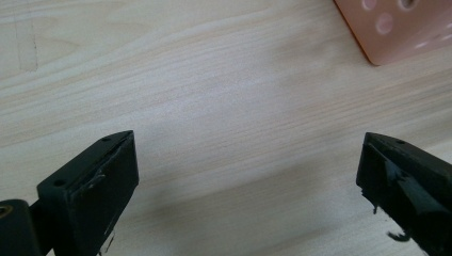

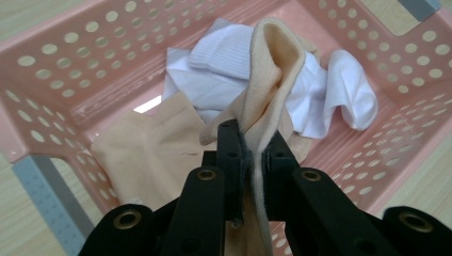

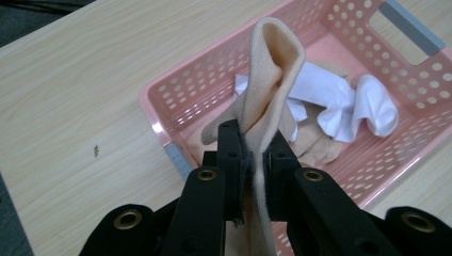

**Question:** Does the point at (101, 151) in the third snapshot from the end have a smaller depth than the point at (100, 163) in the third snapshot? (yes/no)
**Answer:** Yes

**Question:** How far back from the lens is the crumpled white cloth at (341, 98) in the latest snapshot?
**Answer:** 27.9 centimetres

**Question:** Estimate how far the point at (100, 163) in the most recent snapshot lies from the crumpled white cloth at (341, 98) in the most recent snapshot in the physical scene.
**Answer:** 31.1 centimetres

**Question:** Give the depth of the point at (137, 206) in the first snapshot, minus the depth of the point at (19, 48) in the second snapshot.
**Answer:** -2.8 centimetres

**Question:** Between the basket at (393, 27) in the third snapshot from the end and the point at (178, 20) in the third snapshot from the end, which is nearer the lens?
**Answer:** The basket at (393, 27) in the third snapshot from the end

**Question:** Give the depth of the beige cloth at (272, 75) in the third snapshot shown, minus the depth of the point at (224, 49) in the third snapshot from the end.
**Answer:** -3.8 centimetres

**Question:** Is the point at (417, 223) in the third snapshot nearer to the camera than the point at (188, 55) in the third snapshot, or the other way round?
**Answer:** The point at (417, 223) in the third snapshot

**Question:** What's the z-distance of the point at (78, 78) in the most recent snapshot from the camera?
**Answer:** 32.6 centimetres

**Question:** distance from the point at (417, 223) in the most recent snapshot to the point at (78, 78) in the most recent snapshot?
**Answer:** 38.4 centimetres

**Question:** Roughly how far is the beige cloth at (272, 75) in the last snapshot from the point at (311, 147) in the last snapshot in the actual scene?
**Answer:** 20.4 centimetres

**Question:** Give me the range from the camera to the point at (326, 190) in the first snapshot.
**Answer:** 11.4 centimetres

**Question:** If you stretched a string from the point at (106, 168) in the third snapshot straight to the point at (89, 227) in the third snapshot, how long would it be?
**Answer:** 7.1 centimetres

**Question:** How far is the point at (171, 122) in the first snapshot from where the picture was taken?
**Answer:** 12.1 centimetres

